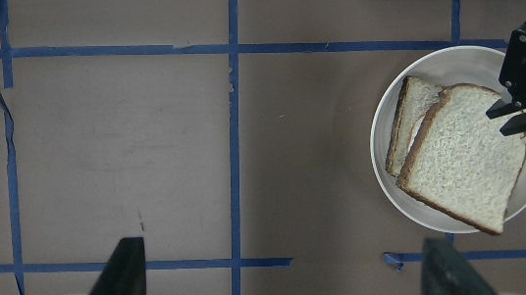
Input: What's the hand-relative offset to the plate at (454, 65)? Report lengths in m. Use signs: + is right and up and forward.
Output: [+0.207, +0.043, +0.331]
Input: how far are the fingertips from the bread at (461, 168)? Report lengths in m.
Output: 0.368
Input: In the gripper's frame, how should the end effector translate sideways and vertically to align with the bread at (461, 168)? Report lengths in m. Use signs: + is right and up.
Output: [+0.205, -0.060]
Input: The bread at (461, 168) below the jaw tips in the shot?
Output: no
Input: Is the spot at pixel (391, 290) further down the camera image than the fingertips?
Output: yes
